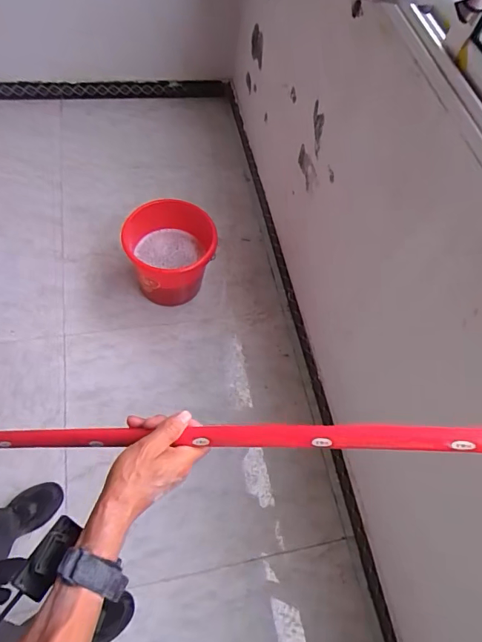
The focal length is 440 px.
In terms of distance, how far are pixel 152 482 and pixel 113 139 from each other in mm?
1868

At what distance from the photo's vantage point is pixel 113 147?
1925 millimetres

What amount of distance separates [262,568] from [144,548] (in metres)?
0.34

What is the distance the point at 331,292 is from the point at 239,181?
2.772 ft

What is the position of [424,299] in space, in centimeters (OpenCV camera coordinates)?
(41.6, -5.0, 99.6)

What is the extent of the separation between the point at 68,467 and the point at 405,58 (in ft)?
4.49

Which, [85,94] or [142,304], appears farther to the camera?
[85,94]

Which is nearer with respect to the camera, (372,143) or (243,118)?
(372,143)

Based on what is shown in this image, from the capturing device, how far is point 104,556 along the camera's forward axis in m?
0.39

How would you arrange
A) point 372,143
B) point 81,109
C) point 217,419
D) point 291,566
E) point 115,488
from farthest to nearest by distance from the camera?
point 81,109 → point 217,419 → point 291,566 → point 372,143 → point 115,488

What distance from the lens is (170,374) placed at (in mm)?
1518

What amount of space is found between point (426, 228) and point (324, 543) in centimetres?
96.2

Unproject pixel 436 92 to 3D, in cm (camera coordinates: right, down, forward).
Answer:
(36.5, -42.8, 82.0)

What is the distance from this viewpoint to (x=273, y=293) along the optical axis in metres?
1.73

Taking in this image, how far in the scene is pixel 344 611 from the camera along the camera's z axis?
1.25 m

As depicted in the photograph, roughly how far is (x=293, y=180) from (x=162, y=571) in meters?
1.42

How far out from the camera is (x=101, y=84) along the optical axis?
206.4 cm

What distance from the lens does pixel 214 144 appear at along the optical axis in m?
2.04

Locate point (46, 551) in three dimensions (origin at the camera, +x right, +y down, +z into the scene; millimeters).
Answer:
(-181, 214, 407)

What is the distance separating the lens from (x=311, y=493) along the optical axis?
1.40m

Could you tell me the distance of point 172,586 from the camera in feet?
3.99

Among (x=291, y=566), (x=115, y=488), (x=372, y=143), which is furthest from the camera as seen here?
(x=291, y=566)

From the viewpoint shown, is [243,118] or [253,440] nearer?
[253,440]
